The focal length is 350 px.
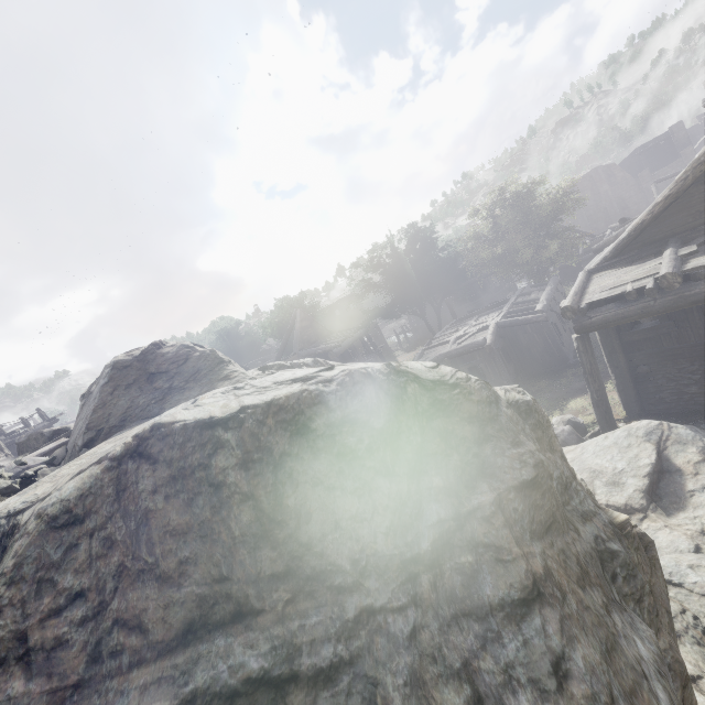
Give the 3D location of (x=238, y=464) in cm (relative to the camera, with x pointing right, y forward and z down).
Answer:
(-42, 131, 41)

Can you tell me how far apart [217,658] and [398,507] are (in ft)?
2.57

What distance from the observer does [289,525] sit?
1.33 m

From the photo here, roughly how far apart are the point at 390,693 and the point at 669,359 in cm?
1298

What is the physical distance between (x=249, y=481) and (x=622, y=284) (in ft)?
36.4

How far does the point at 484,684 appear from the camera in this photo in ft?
3.57

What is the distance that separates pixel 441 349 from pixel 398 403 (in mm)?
18981

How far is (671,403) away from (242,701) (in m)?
13.9

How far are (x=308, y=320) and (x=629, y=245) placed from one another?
73.0 feet

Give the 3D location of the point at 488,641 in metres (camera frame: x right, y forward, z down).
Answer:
(0.46, 1.20, 0.98)

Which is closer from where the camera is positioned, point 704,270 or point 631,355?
point 704,270

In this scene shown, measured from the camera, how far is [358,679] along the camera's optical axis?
1.14 metres

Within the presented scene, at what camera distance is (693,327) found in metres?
9.65

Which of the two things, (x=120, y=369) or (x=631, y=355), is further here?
(x=631, y=355)

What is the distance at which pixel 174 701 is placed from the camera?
3.06ft

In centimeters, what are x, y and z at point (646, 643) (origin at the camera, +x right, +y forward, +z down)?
(131, 157, 130)

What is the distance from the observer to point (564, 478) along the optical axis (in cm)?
244

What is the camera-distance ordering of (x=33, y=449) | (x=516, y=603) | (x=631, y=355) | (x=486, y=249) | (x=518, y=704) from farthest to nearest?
(x=486, y=249) → (x=631, y=355) → (x=33, y=449) → (x=516, y=603) → (x=518, y=704)

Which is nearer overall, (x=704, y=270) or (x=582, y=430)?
(x=704, y=270)

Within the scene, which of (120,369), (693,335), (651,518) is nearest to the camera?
(120,369)

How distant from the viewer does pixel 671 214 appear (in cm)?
926

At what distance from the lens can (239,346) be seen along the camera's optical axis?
6631 cm

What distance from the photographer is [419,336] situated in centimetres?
4925
